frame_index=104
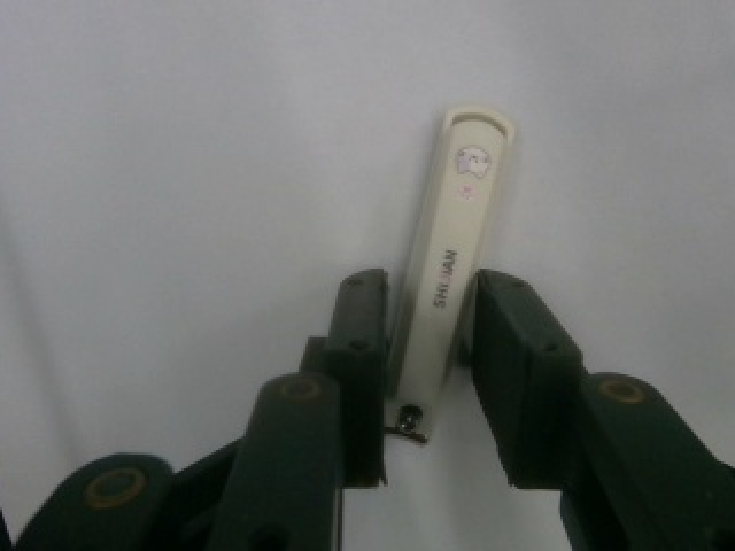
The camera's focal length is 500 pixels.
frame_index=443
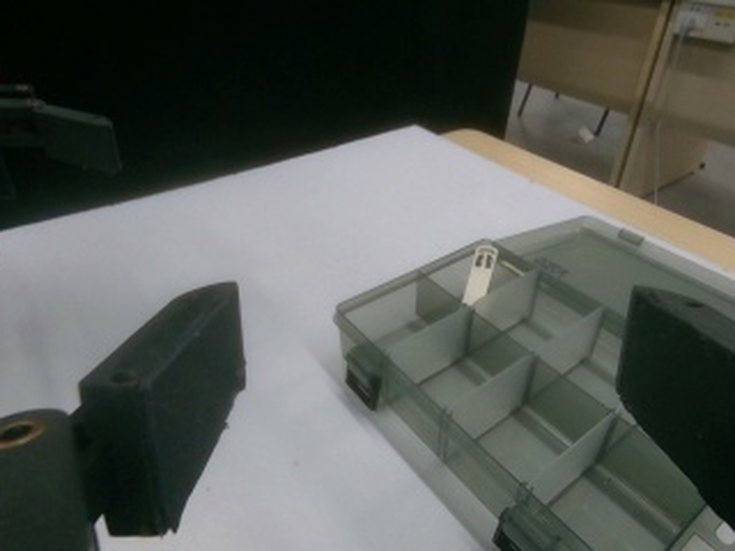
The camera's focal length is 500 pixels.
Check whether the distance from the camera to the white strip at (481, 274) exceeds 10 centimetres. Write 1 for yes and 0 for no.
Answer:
1
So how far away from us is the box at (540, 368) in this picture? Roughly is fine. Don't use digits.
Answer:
twenty-six centimetres
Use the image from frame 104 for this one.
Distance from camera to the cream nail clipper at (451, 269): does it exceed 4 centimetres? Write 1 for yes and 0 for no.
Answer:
1
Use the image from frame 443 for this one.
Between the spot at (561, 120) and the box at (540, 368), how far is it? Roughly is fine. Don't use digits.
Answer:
two hundred fifty-nine centimetres
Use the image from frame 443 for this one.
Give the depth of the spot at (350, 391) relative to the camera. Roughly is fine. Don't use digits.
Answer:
thirty centimetres
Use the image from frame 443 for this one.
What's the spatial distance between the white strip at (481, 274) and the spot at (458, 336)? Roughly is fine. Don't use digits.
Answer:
six centimetres
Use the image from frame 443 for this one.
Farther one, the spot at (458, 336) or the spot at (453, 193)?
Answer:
the spot at (453, 193)
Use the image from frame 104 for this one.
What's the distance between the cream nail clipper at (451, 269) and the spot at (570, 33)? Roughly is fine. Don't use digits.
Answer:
six centimetres
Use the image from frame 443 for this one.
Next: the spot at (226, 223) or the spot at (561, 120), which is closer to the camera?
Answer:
the spot at (226, 223)
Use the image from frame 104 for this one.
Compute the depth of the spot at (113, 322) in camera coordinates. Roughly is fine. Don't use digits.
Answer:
eleven centimetres
